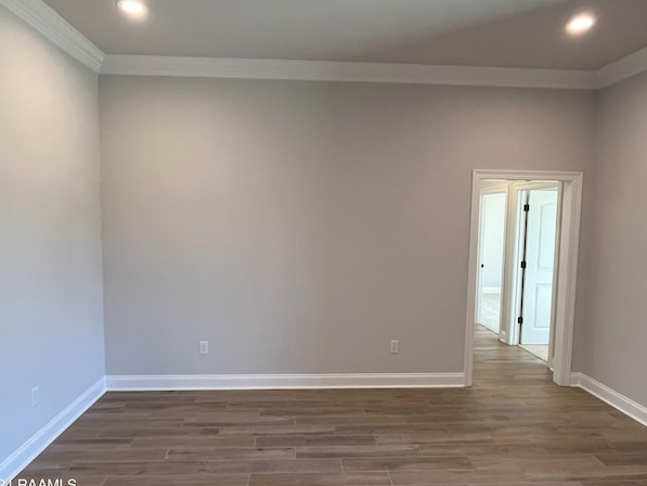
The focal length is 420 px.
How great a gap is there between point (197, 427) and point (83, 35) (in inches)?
117

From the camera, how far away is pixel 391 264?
3.78 metres

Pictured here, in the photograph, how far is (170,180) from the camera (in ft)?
11.8

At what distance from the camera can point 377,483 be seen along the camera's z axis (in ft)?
8.04

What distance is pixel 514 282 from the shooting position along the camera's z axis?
5327 mm

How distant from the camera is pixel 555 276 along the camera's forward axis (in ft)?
13.4

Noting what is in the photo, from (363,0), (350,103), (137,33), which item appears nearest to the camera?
(363,0)

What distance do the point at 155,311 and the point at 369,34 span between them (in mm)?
2823

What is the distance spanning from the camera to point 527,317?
17.5 ft

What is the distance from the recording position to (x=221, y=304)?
3.70m

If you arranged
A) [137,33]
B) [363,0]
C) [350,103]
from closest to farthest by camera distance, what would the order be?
[363,0] < [137,33] < [350,103]

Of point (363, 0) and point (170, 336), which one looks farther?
point (170, 336)

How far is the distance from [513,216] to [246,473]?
4.38m

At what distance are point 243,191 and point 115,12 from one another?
1.55 m

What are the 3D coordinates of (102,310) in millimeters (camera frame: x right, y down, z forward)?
(-1913, 586, 3584)

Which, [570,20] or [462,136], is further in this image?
[462,136]

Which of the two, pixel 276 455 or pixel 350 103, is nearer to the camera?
pixel 276 455

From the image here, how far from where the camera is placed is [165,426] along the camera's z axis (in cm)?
304

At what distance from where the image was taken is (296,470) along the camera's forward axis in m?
2.55

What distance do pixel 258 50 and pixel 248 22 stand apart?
1.66ft

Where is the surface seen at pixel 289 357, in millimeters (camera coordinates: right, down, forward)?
(-305, 1035, 3780)

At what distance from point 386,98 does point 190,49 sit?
5.46ft

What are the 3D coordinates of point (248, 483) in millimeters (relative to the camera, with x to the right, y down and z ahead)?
(-436, 1399, 2419)
